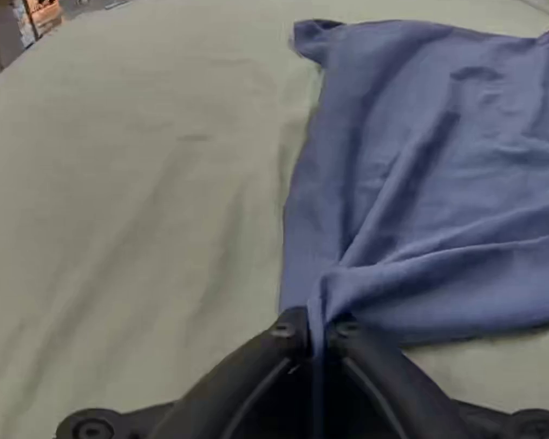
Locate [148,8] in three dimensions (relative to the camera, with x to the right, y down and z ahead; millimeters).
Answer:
(-374, -568, 681)

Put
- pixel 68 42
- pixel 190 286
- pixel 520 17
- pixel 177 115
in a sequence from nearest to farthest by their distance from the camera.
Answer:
pixel 190 286
pixel 177 115
pixel 520 17
pixel 68 42

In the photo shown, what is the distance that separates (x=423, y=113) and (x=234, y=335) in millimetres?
225

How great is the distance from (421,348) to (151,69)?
44.0cm

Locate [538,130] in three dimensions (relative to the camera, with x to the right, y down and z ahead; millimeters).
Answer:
(241, -74, 203)

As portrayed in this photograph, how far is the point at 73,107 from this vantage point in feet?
1.135

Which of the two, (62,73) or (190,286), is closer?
(190,286)

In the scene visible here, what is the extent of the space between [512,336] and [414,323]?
6.1 cm

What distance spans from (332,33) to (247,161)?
0.236 metres

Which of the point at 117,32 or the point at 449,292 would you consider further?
the point at 117,32

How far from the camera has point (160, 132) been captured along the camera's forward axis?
27.0cm

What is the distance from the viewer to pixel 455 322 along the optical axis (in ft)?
0.425

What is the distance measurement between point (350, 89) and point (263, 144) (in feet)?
0.328

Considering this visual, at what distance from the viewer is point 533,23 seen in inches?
17.07

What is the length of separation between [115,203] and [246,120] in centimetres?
13.1

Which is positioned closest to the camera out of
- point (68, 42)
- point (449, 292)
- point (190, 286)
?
point (449, 292)

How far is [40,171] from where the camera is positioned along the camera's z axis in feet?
0.875

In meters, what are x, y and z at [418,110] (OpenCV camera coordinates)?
(0.126, -0.094, 0.238)

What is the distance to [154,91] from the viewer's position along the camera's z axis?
329 millimetres

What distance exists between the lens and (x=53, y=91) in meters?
0.409

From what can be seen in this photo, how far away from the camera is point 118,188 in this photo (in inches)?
9.07

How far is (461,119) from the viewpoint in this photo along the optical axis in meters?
0.227

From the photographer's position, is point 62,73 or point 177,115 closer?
point 177,115
